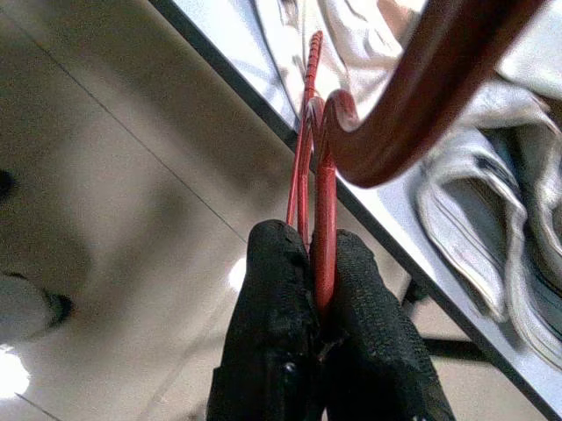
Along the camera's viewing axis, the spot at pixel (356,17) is 23.2 cm out.
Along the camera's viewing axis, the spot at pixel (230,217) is 96.6 cm out.
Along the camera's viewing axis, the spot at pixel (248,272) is 7.1 cm out.
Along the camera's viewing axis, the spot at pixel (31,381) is 68.8 cm out.
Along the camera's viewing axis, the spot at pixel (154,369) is 80.4 cm out.
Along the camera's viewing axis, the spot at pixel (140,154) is 87.9 cm out.
